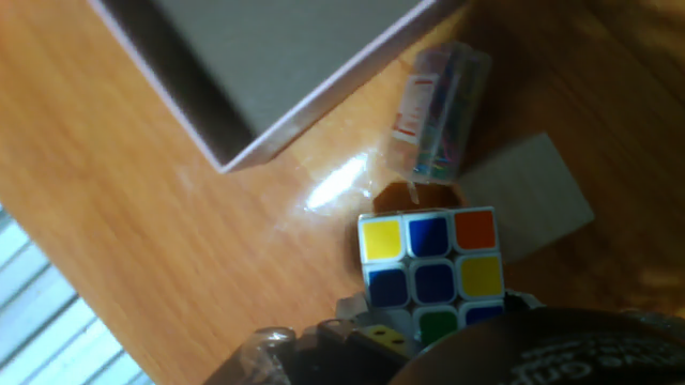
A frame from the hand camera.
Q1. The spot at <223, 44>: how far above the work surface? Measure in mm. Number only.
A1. 0

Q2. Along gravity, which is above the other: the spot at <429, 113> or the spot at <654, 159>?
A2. spot at <429, 113>

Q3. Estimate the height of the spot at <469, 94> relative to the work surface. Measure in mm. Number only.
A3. 50

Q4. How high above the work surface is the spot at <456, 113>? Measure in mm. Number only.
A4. 52

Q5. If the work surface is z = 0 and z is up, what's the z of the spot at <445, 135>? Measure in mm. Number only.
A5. 52

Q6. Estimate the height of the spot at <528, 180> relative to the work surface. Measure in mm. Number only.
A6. 45

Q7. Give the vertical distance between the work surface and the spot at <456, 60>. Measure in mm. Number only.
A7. 52

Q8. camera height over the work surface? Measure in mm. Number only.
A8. 289

